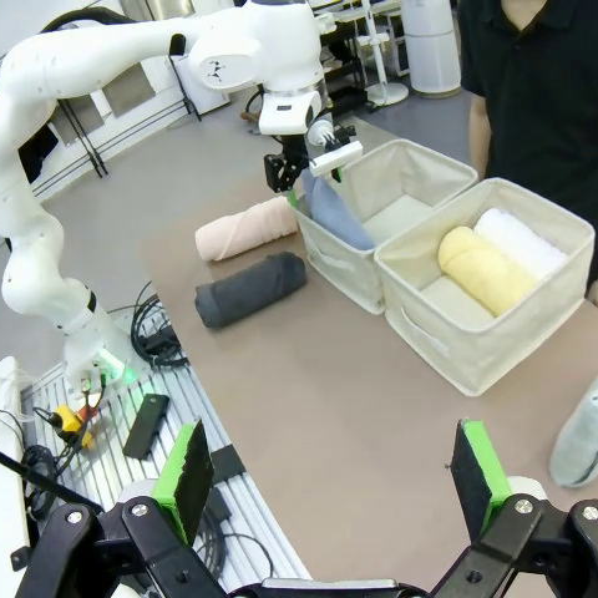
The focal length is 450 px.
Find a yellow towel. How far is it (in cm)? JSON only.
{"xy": [469, 258], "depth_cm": 69.8}
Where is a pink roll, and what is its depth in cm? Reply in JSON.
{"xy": [226, 237], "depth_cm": 90.9}
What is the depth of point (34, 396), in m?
1.017
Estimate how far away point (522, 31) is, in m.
0.599
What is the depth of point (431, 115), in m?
2.935
